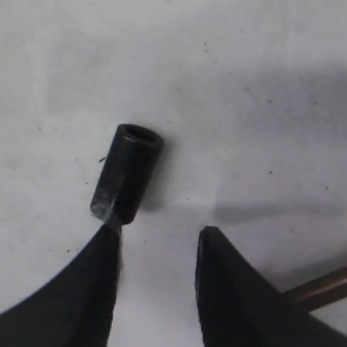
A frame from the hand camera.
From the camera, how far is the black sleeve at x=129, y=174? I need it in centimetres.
12.4 cm.
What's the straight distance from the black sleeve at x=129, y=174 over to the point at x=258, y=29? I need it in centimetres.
6.4 cm.
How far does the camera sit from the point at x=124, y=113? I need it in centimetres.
13.1 cm.
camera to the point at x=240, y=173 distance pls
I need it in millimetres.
134 mm.
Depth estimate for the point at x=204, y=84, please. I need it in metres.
0.124 m.
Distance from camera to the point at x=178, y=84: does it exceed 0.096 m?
Yes.
